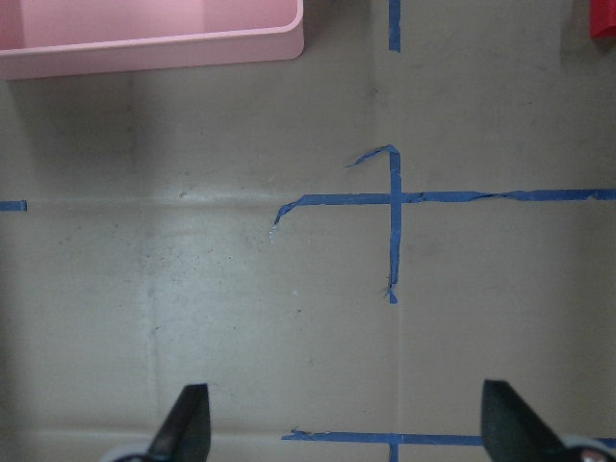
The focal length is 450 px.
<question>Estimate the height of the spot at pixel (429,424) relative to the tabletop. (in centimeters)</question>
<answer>0.0cm.</answer>
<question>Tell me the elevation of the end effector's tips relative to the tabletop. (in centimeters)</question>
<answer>27.7cm.</answer>
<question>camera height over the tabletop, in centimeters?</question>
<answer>43.1cm.</answer>
